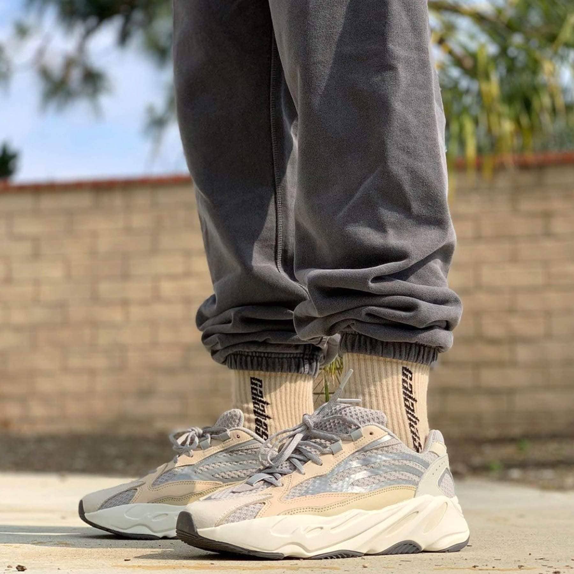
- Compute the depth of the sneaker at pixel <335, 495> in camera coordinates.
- 1.37 meters, roughly.
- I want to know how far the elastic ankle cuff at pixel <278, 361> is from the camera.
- It's 1.61 meters away.
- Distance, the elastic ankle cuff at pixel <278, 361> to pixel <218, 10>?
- I'd say 0.44 meters.
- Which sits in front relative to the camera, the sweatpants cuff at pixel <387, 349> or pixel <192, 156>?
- It looks like the sweatpants cuff at pixel <387, 349> is nearer.
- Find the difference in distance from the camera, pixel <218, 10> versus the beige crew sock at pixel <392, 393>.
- It's 0.22 meters deeper.
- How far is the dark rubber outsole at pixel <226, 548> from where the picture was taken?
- Roughly 1.32 meters.
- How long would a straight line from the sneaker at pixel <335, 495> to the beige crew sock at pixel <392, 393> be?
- It's about 0.13 meters.
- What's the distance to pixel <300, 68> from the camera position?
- Somewhere near 1.43 meters.
